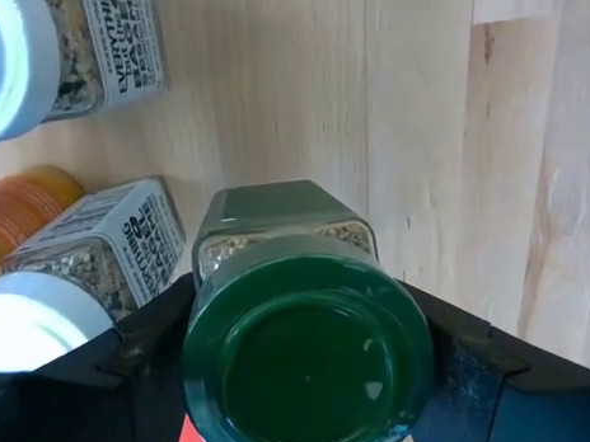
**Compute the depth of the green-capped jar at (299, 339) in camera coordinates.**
I'd estimate 3 inches.

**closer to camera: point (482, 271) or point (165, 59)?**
Point (165, 59) is in front.

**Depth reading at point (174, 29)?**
Maybe 7 inches.

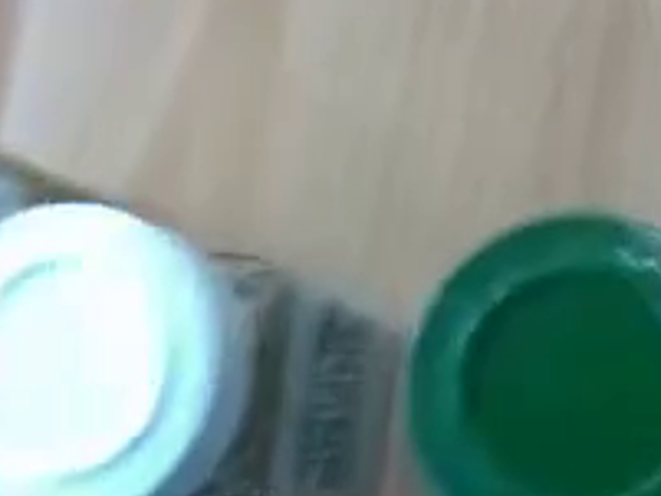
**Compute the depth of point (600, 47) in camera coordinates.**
I'd estimate 10 inches.

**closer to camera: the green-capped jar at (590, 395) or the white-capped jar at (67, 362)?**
The green-capped jar is in front.

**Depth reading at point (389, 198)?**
Maybe 10 inches.

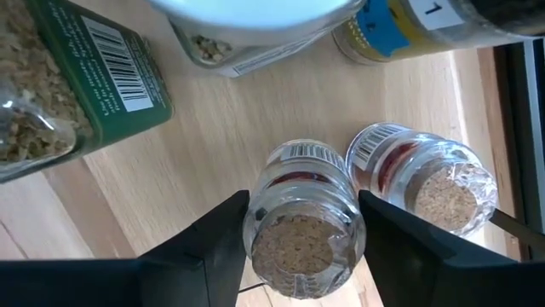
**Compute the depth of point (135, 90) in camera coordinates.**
I'd estimate 4 inches.

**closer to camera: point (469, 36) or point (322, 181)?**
Point (469, 36) is in front.

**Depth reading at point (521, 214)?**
Maybe 9 inches.

